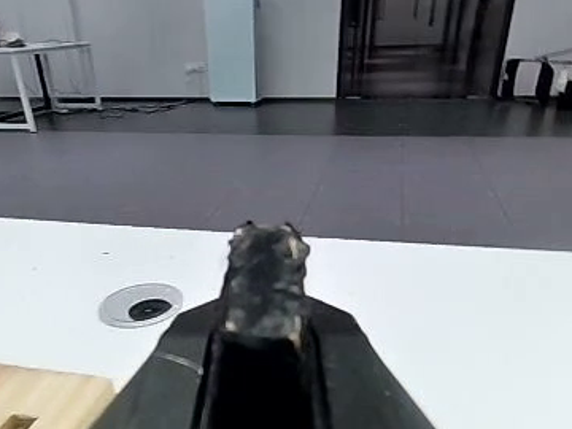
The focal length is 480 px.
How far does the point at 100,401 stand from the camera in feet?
0.65

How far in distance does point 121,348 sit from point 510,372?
0.21m

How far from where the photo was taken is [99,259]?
377 mm

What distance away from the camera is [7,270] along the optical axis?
36.2 centimetres

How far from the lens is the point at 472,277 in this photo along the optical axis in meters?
0.34

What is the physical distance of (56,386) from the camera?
0.20 meters

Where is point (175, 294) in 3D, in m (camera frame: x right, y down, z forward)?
(-0.076, 0.055, 0.325)

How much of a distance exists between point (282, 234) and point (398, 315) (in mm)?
235

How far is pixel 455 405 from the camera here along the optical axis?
0.742ft

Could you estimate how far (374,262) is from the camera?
365 millimetres

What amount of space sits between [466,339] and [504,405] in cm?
5.4

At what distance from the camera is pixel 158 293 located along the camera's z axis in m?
0.33

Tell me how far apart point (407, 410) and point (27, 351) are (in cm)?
26.7

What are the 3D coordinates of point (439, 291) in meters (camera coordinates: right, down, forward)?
(0.104, 0.053, 0.327)

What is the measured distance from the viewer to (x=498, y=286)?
1.085 feet

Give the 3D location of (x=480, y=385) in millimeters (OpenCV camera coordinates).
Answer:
(99, 87, 240)
